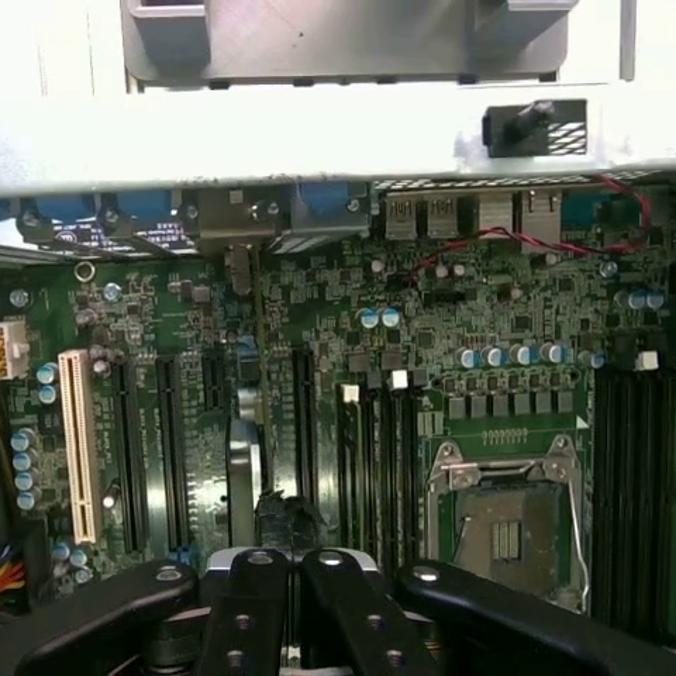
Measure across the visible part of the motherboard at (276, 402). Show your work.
Actual size ~ 27.5 cm
Edge pixels: (9, 407), (595, 398)
Size in pixels = sqrt((595 - 9)**2 + (407 - 398)**2) = 586 px
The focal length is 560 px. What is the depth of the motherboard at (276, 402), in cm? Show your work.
Depth = focal length * actual size / size in pixels = 560 * 27.5 / 586 = 26.3 cm
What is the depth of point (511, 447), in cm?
26.3
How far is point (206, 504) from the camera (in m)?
0.26
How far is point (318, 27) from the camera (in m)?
0.26
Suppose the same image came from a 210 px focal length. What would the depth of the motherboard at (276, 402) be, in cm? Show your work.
Depth = focal length * actual size / size in pixels = 210 * 27.5 / 586 = 9.9 cm
